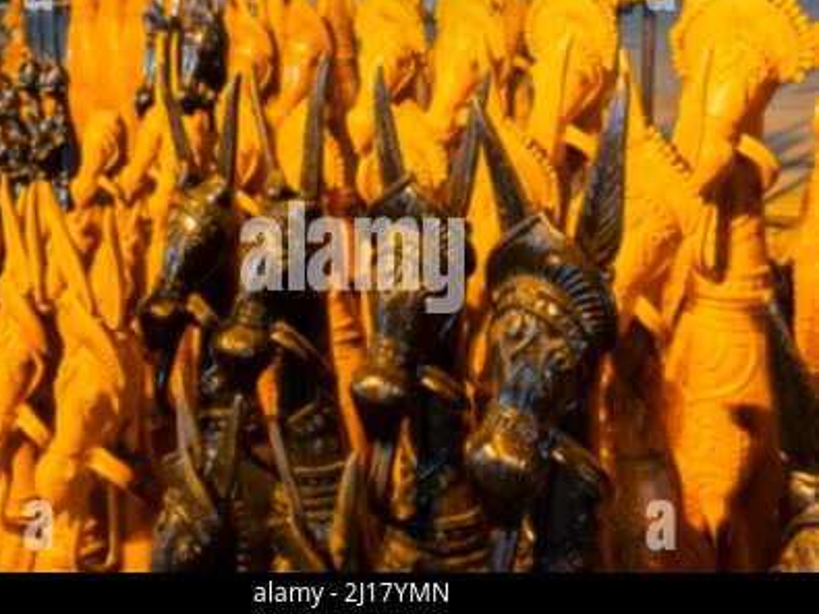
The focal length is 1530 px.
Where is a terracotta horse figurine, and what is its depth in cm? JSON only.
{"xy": [94, 409], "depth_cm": 98.3}
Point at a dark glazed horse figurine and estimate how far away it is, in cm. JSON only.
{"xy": [293, 368], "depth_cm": 91.4}
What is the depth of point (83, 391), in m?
0.983
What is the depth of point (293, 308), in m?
0.890
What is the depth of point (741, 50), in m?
0.890
